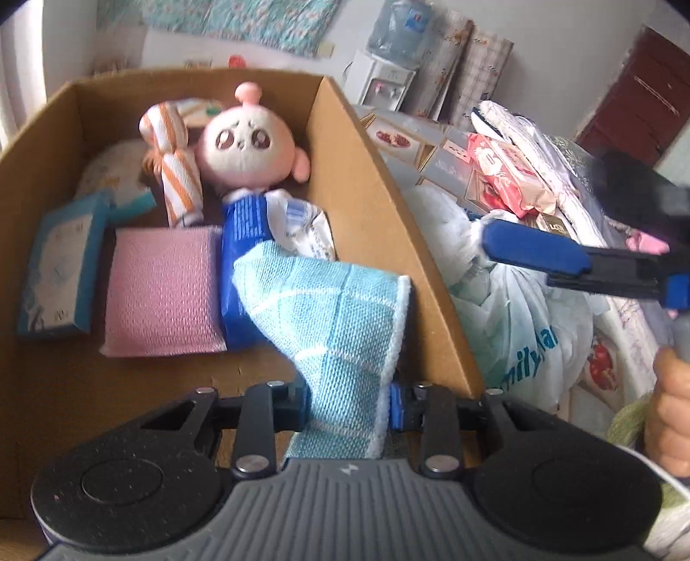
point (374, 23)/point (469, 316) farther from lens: point (374, 23)
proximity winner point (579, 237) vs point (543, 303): point (543, 303)
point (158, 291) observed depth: 18.5 cm
